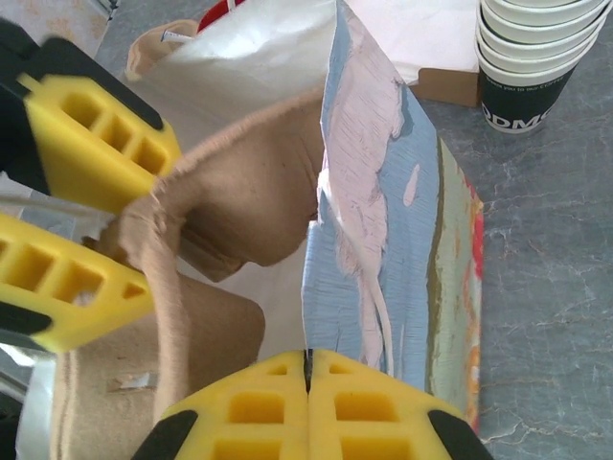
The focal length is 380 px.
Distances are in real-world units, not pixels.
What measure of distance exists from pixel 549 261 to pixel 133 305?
0.364 meters

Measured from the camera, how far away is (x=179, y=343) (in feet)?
0.286

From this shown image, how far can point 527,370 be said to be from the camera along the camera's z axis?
0.327 meters

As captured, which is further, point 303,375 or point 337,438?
point 303,375

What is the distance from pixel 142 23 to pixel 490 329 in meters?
0.772

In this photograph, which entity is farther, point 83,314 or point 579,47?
point 579,47

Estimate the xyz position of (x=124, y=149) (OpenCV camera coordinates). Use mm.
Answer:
(-60, -25, 120)

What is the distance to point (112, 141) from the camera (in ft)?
0.402

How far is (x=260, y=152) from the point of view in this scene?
116 mm

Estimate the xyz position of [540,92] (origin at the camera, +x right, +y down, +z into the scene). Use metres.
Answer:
(0.198, -0.116, 0.319)

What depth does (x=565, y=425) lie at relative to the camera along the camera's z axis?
307 millimetres

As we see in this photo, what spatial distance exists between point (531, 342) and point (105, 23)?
977mm

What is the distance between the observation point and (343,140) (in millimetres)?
121

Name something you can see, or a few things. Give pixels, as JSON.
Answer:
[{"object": "bag", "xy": [383, 220]}]

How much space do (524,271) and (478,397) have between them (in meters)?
0.123

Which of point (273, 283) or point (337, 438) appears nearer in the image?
point (337, 438)

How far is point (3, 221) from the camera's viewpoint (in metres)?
0.091

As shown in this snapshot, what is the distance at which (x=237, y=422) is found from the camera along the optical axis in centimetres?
6.9
